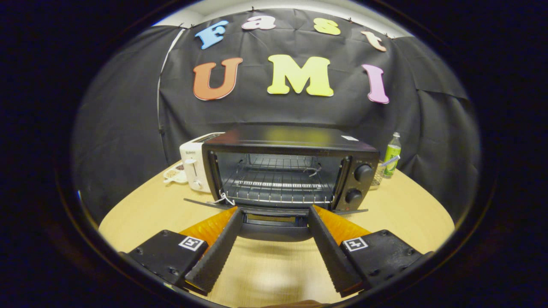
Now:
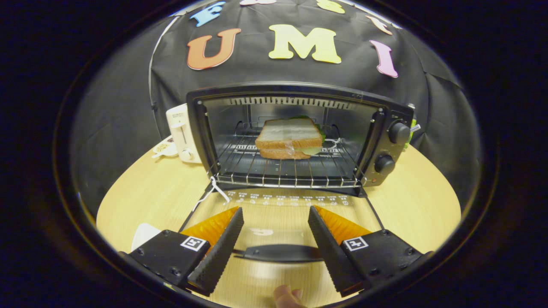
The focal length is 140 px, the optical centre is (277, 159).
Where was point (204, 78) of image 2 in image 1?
[209, 109]
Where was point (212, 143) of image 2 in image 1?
[220, 180]
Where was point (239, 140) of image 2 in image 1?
[240, 176]
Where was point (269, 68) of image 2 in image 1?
[268, 103]
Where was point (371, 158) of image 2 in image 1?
[341, 193]
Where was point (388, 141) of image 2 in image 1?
[355, 180]
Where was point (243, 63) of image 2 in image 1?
[244, 98]
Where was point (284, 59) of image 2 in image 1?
[281, 94]
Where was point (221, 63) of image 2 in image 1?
[225, 96]
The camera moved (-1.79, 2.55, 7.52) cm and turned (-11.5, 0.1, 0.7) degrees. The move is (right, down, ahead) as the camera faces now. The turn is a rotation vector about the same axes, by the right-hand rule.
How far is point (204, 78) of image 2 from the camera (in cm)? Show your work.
Same point in image 1: (209, 109)
Lens distortion: too large to triangulate
Depth ≈ 49.3 cm
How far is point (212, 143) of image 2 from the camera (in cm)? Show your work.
Same point in image 1: (220, 180)
Lens distortion: too large to triangulate
Depth ≈ 19.0 cm
